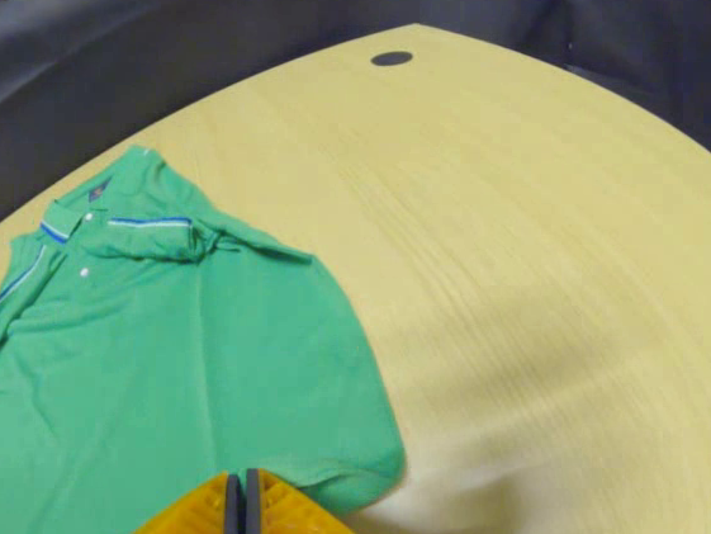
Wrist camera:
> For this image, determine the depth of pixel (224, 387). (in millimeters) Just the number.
214
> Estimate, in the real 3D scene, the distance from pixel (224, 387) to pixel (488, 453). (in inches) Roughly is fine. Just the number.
6
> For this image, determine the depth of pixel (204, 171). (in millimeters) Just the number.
385
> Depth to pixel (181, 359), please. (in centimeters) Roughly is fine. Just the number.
23
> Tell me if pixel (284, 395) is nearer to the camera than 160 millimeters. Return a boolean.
false
